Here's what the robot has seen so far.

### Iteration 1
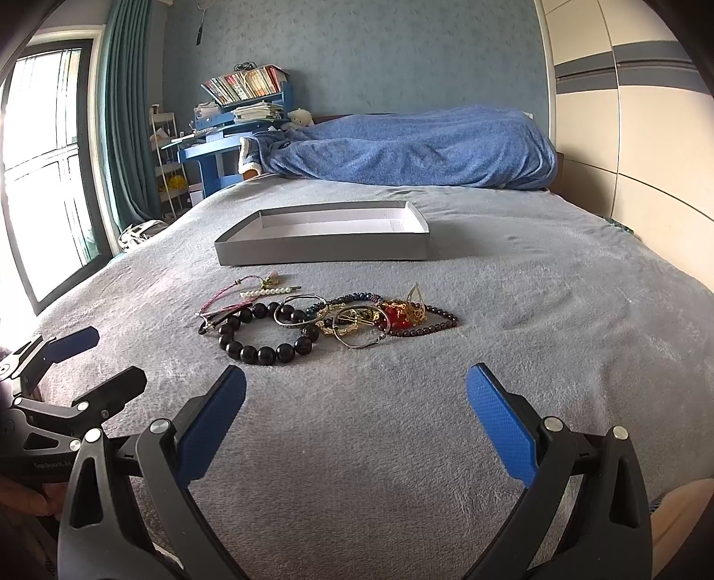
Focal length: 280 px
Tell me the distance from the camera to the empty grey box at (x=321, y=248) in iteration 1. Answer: approx. 34.1 cm

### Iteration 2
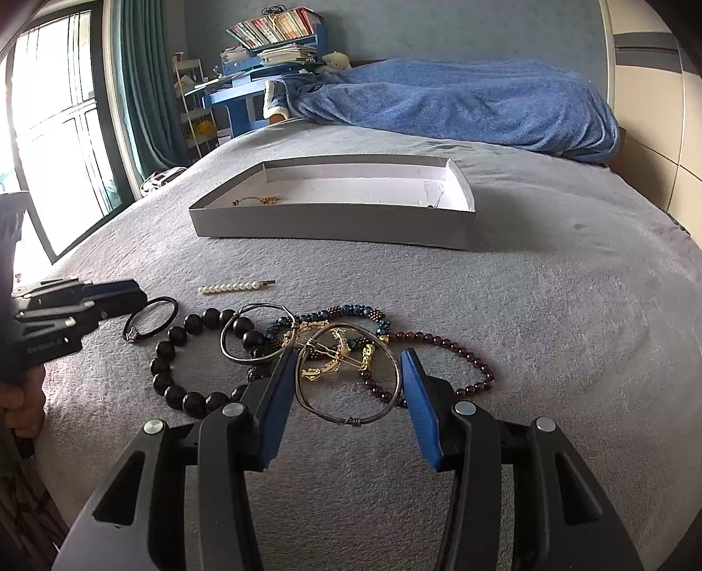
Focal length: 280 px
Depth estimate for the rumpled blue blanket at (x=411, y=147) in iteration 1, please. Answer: approx. 99.7 cm

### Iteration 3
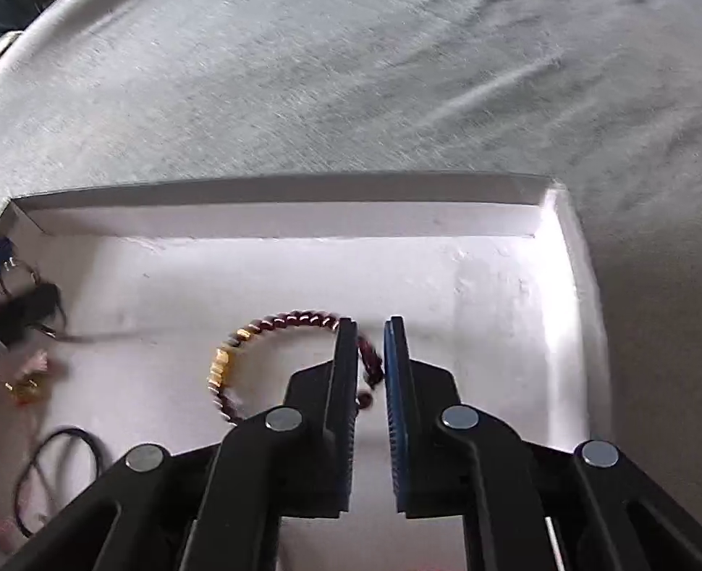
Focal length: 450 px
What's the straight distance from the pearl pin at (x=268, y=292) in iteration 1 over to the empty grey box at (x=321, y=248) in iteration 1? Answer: approx. 9.2 cm
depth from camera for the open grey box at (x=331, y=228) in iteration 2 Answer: approx. 24.3 cm

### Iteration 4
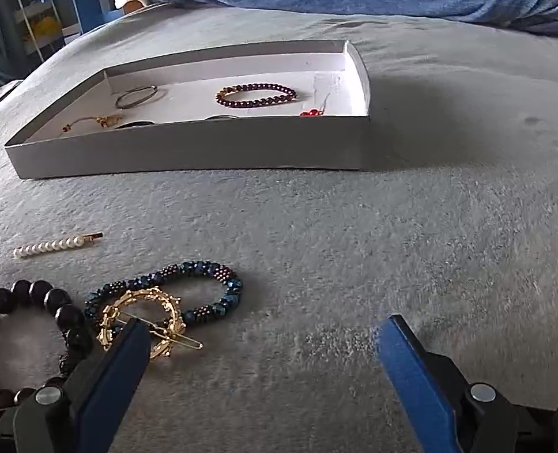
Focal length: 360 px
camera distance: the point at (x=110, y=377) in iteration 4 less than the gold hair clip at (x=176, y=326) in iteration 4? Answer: yes
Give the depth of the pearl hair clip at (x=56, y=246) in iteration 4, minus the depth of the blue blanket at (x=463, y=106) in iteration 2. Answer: -56.6 cm
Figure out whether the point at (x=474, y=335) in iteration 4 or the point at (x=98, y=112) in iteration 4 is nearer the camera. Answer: the point at (x=474, y=335) in iteration 4
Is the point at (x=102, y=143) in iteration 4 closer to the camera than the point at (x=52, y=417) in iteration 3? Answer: no
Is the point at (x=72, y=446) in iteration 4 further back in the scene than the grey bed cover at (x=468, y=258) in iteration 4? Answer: no
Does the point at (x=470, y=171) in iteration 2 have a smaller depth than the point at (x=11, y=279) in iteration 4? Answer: no
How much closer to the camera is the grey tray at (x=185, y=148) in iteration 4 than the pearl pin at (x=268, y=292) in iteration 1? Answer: 6.9 cm
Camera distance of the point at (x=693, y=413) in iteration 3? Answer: approx. 13.2 cm
